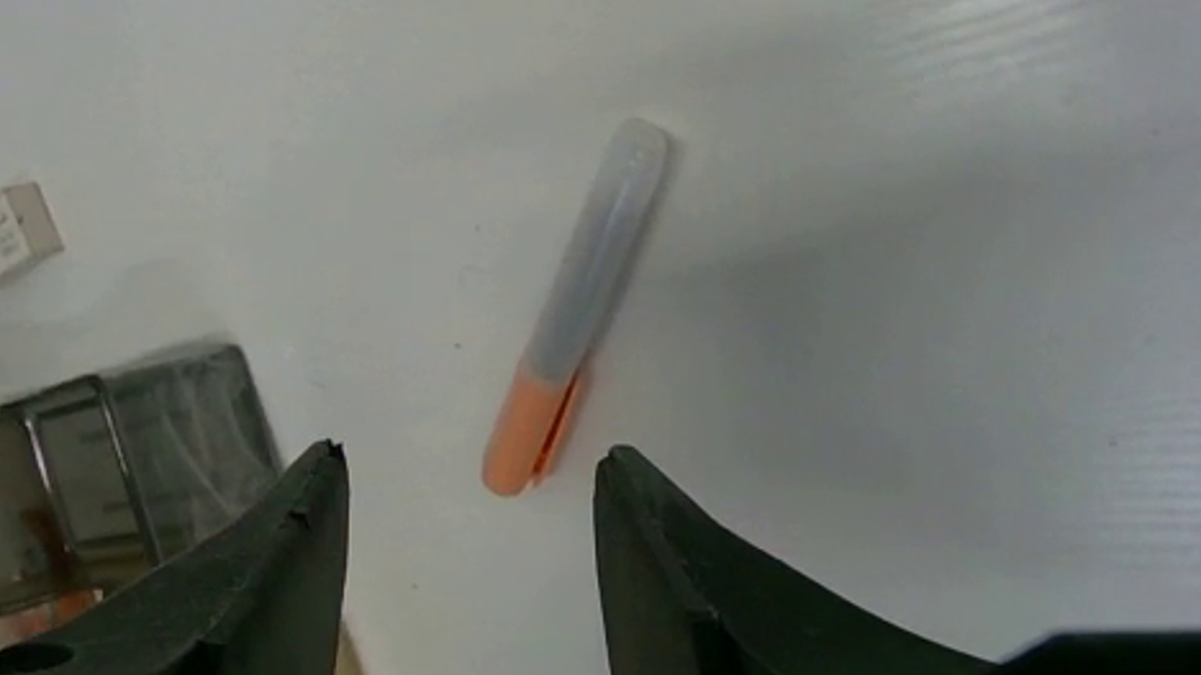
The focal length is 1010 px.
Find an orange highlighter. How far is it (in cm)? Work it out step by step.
Location: (542, 393)
Edges: (505, 494), (646, 125)
Span in the image = sqrt((646 - 505)^2 + (494 - 125)^2) = 395 px
True span: about 11.6 cm
Depth = focal length * true span / span in the image = 1010 * 11.6 / 395 = 29.7 cm
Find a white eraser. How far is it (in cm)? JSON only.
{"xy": [6, 237], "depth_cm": 40.9}
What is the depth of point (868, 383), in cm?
25.7
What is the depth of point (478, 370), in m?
0.320
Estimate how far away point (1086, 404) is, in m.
0.231
